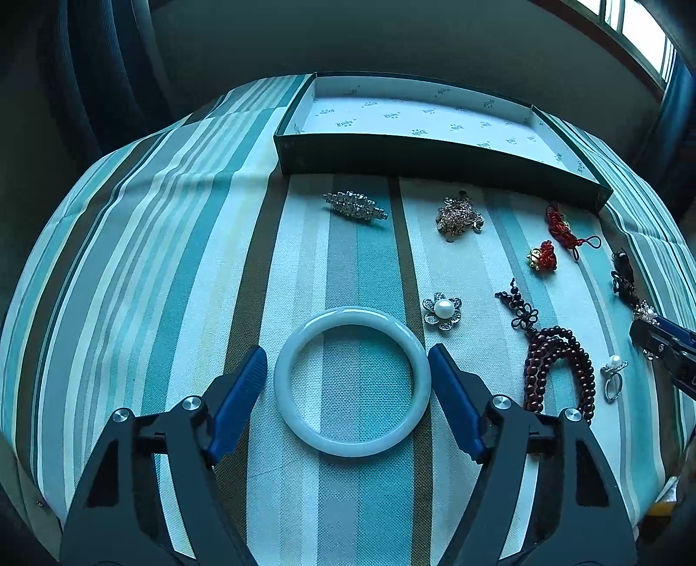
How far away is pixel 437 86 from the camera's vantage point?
28.1 centimetres

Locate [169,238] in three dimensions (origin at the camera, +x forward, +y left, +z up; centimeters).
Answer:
(16.4, 13.2, 3.2)

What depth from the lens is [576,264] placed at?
0.152m

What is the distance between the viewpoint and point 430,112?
0.897ft

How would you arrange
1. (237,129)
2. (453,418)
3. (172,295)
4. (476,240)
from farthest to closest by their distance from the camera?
(237,129) > (476,240) > (172,295) > (453,418)

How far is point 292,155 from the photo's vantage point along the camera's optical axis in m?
0.180

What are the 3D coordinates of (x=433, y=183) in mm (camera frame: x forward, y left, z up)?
(192, -67, 78)

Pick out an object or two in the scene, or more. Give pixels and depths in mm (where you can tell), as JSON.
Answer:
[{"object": "pale jade bangle", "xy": [353, 382]}, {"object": "striped cloth", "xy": [174, 261], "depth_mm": 154}]

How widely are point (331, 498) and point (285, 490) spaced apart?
2.0 cm

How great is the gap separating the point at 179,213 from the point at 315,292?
0.138 m

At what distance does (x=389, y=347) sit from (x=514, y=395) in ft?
0.236

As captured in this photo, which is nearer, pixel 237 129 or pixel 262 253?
pixel 262 253

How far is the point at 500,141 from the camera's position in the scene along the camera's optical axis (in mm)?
244

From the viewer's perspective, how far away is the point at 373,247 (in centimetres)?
15.7

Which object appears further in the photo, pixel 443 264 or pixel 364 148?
pixel 364 148

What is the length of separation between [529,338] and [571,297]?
2.29 inches

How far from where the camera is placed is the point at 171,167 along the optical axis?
220 mm

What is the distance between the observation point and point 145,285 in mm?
143
